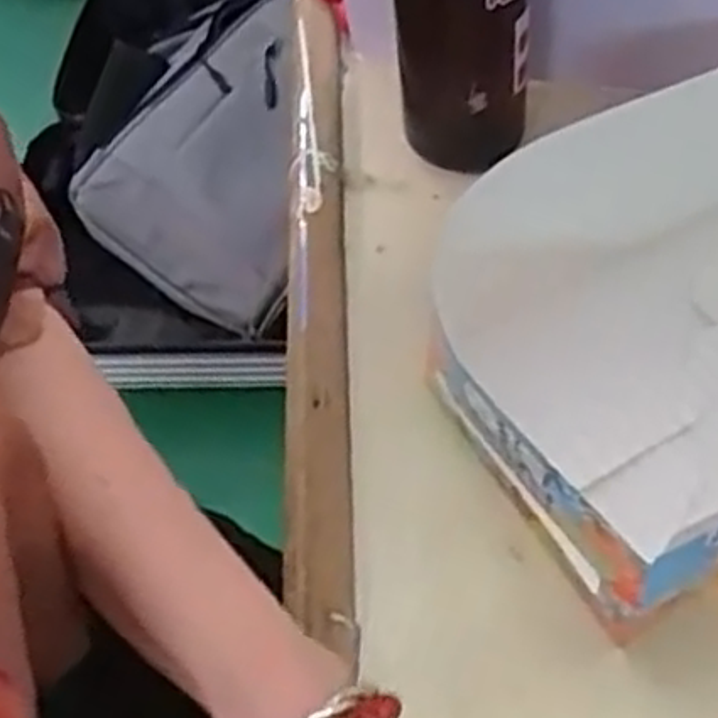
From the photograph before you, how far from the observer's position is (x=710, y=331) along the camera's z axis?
48.6 centimetres

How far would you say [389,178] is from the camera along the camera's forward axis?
0.583m

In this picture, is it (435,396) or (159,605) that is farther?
(435,396)

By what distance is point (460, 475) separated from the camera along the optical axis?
0.469 meters

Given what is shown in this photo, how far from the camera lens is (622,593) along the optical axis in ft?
1.275

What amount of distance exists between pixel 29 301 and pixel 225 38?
3.213 ft

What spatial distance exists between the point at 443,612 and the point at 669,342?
165 millimetres

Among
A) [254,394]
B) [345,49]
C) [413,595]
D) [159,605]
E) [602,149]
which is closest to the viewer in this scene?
[159,605]

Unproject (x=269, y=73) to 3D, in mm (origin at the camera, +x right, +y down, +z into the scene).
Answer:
(-108, -349, 1285)

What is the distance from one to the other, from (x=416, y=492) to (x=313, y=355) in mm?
85

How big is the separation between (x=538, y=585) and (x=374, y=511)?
7.9 centimetres

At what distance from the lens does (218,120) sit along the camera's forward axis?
1.307m

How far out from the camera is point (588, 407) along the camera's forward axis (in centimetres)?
48.4

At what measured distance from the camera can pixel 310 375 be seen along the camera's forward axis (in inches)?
19.67

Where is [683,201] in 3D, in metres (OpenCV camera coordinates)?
(0.176, -0.085, 0.554)

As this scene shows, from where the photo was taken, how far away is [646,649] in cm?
41.9

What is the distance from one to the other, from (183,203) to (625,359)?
2.975 ft

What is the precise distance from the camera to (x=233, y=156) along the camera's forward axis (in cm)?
130.4

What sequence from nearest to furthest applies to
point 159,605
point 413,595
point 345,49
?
1. point 159,605
2. point 413,595
3. point 345,49

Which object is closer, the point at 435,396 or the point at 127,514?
the point at 127,514

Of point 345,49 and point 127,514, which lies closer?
point 127,514

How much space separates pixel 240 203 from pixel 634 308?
862 millimetres

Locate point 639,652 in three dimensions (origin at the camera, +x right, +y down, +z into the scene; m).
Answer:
(0.111, 0.116, 0.419)
